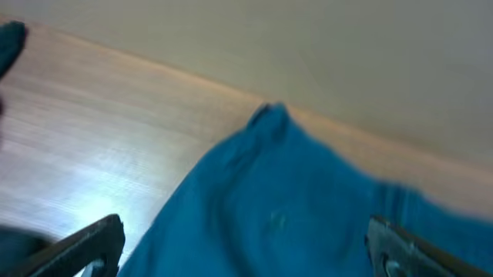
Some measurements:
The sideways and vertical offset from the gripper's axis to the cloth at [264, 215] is 0.02 metres right and 0.13 metres down.
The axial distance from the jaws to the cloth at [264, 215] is 0.14 metres.
